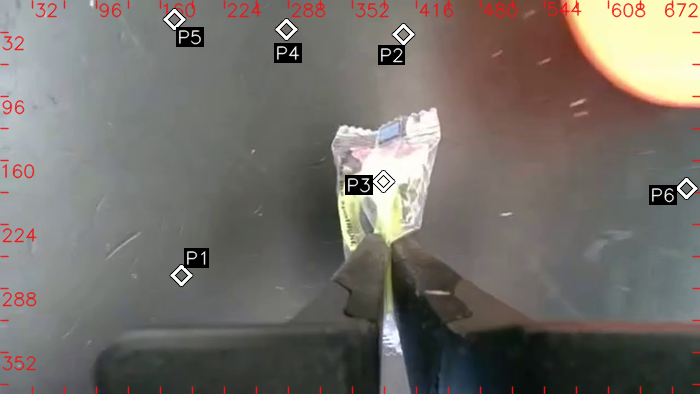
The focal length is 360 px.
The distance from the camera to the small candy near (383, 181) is 117 millimeters.
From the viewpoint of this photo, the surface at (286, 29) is 129 millimeters away.
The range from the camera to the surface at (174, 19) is 126 millimeters.
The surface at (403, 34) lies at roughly 131 millimeters from the camera.
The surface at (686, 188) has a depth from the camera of 141 millimeters.
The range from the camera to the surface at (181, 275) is 134 millimeters.
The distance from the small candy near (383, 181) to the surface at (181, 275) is 84 millimeters.
